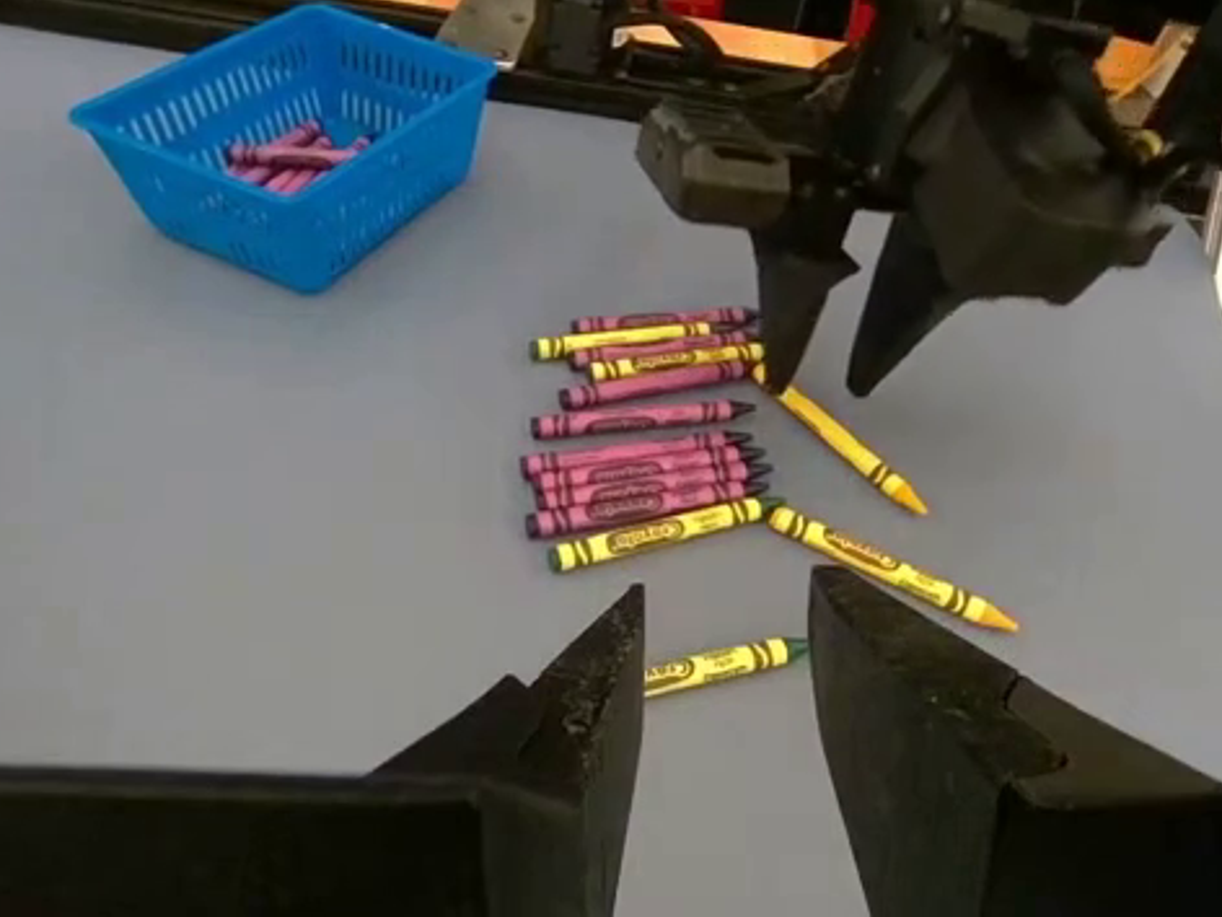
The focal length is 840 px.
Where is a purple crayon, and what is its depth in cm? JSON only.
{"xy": [578, 397], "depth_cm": 33.0}
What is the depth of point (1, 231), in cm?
36.0
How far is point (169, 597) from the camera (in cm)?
25.8
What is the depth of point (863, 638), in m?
0.08
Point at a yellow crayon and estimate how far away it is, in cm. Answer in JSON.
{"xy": [824, 540], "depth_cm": 29.9}
